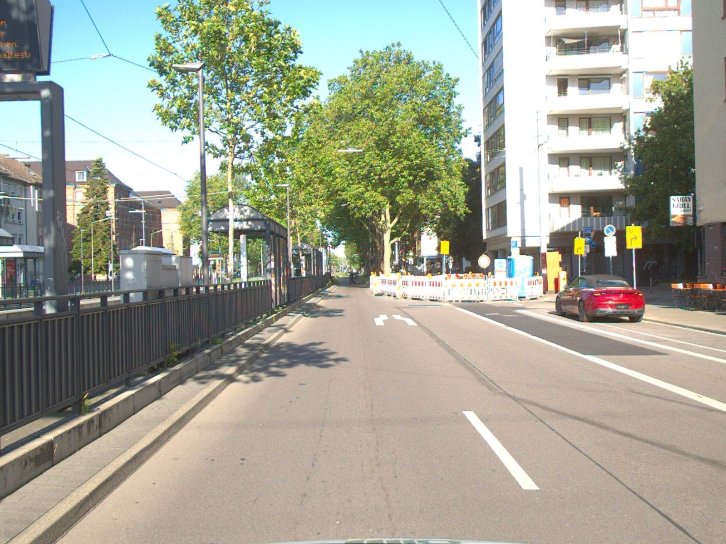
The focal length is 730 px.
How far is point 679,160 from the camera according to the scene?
38.0 meters

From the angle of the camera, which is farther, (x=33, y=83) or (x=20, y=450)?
(x=33, y=83)

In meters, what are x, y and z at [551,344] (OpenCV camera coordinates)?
(4.00, 1.46, 15.56)

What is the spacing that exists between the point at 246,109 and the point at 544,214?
41393 millimetres

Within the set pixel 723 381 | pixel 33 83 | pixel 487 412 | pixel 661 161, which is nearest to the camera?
pixel 33 83

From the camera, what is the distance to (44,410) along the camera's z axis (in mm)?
5507

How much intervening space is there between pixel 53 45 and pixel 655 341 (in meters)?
13.6

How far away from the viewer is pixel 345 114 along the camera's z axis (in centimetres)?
6450

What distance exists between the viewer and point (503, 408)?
8270 mm

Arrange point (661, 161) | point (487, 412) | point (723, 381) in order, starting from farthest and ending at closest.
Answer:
point (661, 161) → point (723, 381) → point (487, 412)

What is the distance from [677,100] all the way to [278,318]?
29.1 metres

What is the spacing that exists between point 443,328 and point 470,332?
5.28 ft

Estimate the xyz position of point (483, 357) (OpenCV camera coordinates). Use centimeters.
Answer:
(215, 146, 1310)

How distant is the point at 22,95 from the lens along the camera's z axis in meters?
6.29

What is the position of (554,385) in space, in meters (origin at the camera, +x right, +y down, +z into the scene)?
(2.62, 1.47, 10.01)

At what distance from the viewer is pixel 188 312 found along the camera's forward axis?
10.4 metres

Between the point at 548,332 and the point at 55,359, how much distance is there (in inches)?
567

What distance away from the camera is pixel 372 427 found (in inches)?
289

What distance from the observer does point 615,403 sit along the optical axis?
860 centimetres

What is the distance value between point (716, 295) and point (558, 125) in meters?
29.9

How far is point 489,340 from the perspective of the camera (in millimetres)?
16318

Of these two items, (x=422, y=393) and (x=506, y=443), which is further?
(x=422, y=393)

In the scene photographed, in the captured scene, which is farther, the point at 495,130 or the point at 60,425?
the point at 495,130
